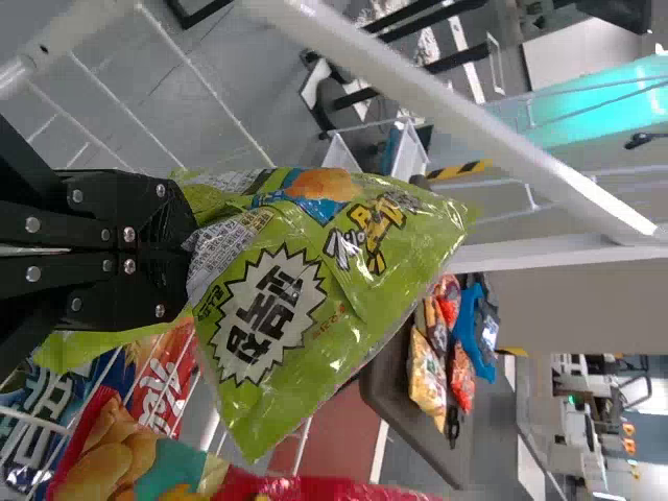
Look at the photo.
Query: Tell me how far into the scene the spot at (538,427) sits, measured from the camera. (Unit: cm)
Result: 526 cm
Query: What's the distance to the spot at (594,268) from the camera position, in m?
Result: 1.58 m
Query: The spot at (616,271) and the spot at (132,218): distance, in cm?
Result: 182 cm
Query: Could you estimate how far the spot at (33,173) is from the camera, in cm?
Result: 10 cm
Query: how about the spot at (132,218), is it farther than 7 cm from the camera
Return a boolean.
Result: True
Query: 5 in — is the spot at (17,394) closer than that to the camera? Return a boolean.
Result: False
